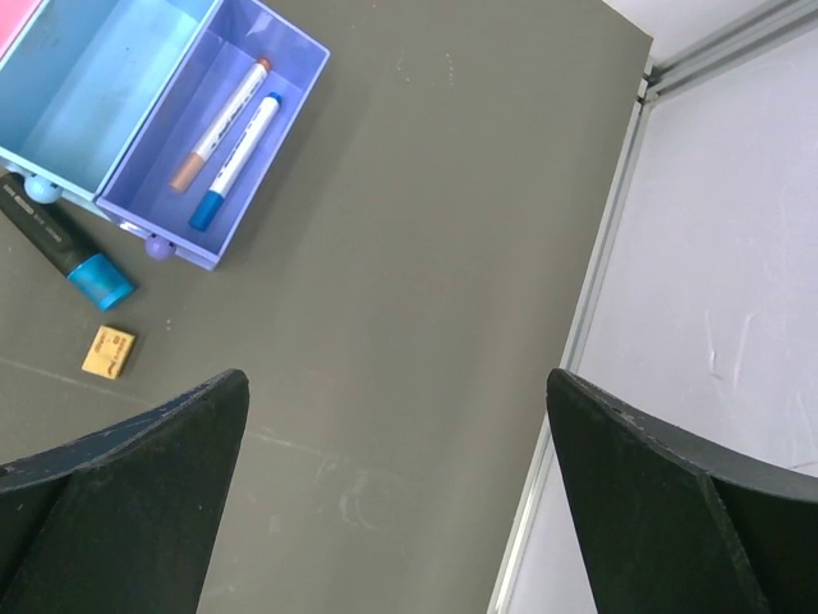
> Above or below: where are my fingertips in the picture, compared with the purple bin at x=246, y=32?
below
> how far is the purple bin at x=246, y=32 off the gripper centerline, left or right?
left by 11.4 cm
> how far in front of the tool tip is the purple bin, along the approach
30.8 cm
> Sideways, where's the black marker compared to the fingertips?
left by 23.8 cm
